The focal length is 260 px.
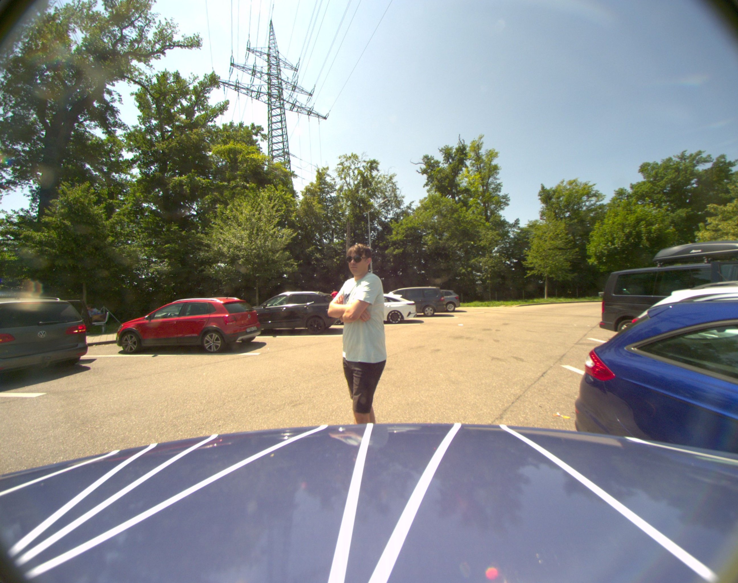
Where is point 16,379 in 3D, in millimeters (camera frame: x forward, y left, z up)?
(5551, 7590, -1830)

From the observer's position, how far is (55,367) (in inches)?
209

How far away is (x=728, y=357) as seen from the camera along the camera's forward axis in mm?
1235

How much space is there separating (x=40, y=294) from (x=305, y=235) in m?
17.4

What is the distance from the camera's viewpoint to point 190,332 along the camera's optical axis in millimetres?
6848

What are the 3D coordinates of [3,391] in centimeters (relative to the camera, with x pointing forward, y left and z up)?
(485, 687, -182)

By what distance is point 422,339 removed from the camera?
875 cm

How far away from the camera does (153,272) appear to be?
18.5 m

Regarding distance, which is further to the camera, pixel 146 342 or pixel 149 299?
pixel 149 299

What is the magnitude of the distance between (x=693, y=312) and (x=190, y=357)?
9930 millimetres

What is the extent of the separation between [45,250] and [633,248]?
40185 mm

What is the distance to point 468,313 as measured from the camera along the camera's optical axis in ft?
56.0

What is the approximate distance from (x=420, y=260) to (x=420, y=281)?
391 centimetres

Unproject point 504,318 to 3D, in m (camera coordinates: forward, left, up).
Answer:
(13.84, -7.14, -1.29)

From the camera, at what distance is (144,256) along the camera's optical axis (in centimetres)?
2131

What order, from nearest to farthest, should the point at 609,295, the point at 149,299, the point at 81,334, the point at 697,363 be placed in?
the point at 697,363 < the point at 81,334 < the point at 609,295 < the point at 149,299

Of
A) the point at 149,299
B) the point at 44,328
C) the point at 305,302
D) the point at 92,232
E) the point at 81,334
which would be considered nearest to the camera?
the point at 44,328

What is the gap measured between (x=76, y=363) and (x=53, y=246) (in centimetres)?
1005

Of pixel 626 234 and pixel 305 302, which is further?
pixel 626 234

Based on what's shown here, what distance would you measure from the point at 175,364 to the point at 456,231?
30882 millimetres

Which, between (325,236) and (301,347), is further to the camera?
(325,236)

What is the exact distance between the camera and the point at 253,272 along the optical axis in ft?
54.2

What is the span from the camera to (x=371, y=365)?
201cm
